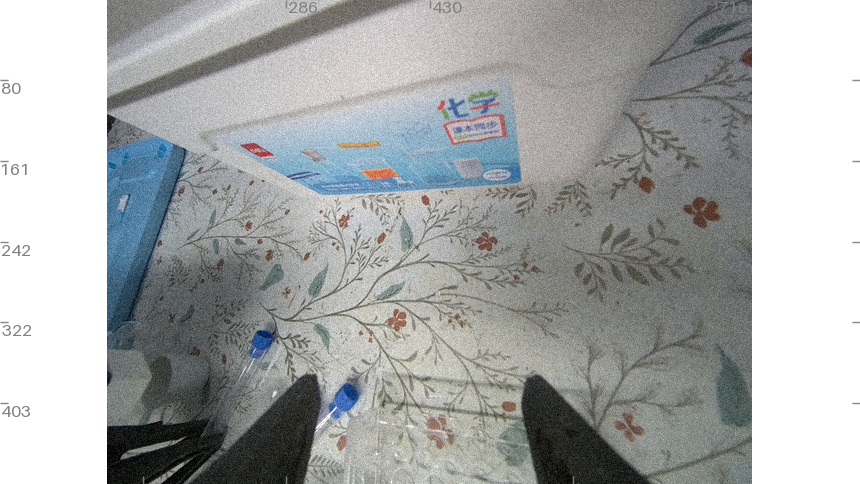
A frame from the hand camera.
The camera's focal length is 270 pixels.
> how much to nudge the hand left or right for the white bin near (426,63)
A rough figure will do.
Maybe 3 millimetres to the right.
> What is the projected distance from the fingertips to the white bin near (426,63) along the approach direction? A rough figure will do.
It's 53 millimetres.
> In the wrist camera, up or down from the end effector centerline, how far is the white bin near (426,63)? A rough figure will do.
Just 96 millimetres up.
